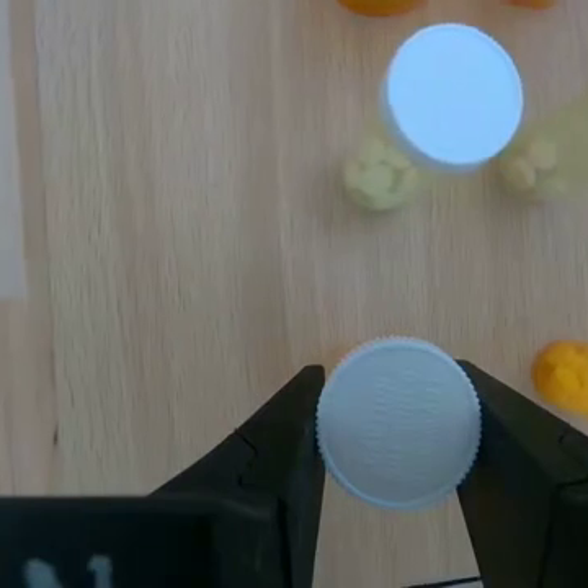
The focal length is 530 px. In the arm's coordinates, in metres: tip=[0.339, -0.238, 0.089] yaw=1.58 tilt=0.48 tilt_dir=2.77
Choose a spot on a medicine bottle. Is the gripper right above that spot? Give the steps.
Medicine bottle: at (399, 420)
Going straight down, the gripper lands at: (380, 387)
Error right in the picture ≈ -0.004 m
Error up in the picture ≈ -0.003 m
Picture right, in the arm's axes = (cos(yaw), sin(yaw)) = (cos(1.58), sin(1.58)) = (-0.009, 1.000)
Picture up, in the arm's axes = (-sin(yaw), cos(yaw)) = (-1.000, -0.009)
Move = error right × picture right + error up × picture up = -0.004 × (-0.009, 1.000) + (-0.003) × (-1.000, -0.009) = (0.003, -0.004) m
Target = tip + move = (0.339, -0.238) + (0.003, -0.004) = (0.342, -0.242) m
Distance to move = √(0.003² + (-0.004)²) = 0.005 m
Lined up (within 0.02 m)? 0.005 < 0.02, so yes
